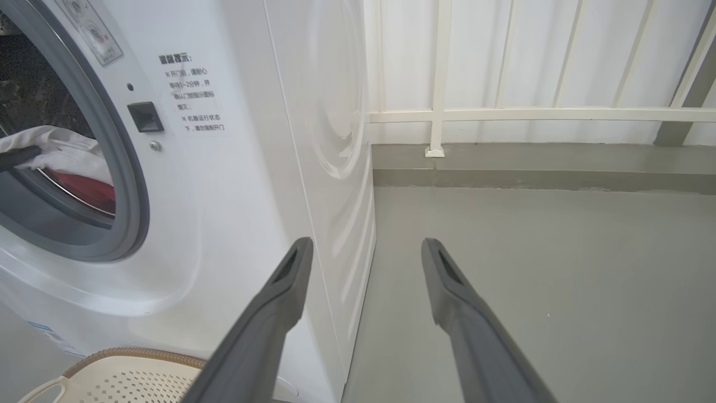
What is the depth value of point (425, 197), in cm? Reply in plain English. Its depth is about 102 cm.
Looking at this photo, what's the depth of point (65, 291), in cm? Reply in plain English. About 39 cm.
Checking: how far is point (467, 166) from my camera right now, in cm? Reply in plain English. Approximately 103 cm.
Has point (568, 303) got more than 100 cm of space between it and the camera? nope
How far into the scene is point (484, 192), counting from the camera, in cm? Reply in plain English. About 101 cm from the camera.
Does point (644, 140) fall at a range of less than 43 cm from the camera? nope
